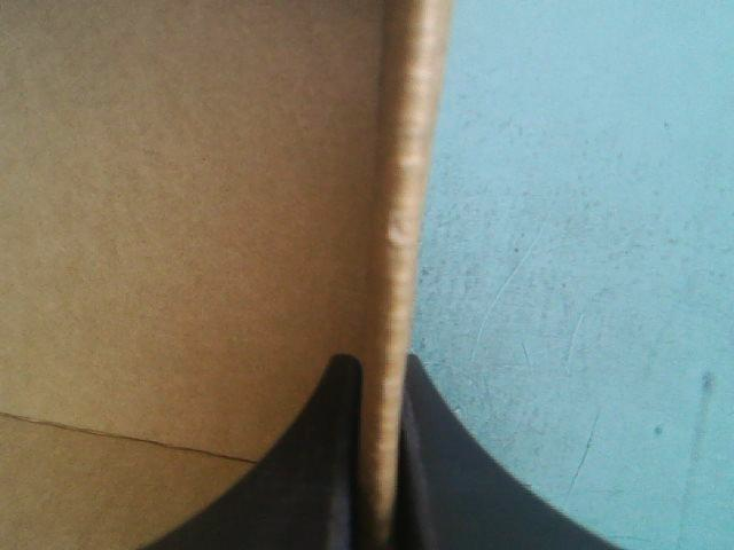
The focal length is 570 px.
**Question:** Estimate, in the real 3D scene, the distance from the spot at pixel <466, 275> to the spot at pixel <470, 21>. Tell me briefly.
**Answer:** They're about 0.150 m apart.

**Question:** If I drew a straight line from the spot at pixel <593, 327> to the spot at pixel <512, 300>, how long would it be? Tell me briefly.
**Answer:** Approximately 0.044 m.

**Question:** What's the camera depth reading for the spot at pixel <582, 268>? Tell me briefly.
**Answer:** Its depth is about 0.307 m.

**Question:** Estimate, in the real 3D scene, the distance from the spot at pixel <672, 287> to the spot at pixel <617, 279>. Tell me briefly.
**Answer:** It comes to 0.029 m.

**Question:** What's the camera depth reading for the spot at pixel <593, 327>? Tell me briefly.
**Answer:** It's 0.302 m away.

**Question:** From the camera, how far is the spot at pixel <672, 287>? Tell me briefly.
**Answer:** About 0.306 m from the camera.

**Question:** Compute the depth of the spot at pixel <470, 21> in camera coordinates. Tell me briefly.
**Answer:** The camera is 0.333 m from the spot at pixel <470, 21>.

**Question:** Camera distance of the spot at pixel <617, 279>? Tell me briefly.
**Answer:** Roughly 0.307 m.

